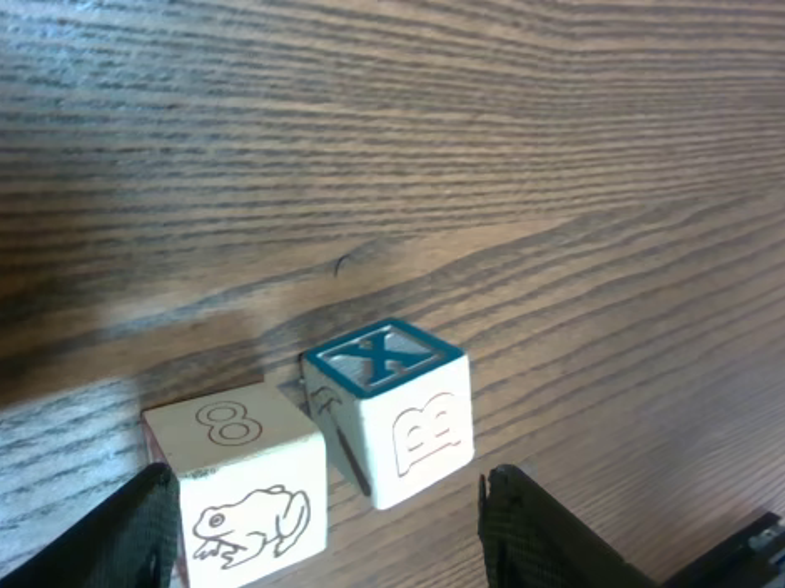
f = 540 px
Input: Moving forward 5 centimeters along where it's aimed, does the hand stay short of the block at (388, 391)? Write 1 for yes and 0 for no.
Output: 0
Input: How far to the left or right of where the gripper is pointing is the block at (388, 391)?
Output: Close to 1.4 centimeters right.
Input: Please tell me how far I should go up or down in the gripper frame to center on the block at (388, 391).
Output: Jog 0.4 centimeters up.
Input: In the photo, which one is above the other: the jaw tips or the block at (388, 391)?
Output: In the photo, the block at (388, 391) is above the jaw tips.
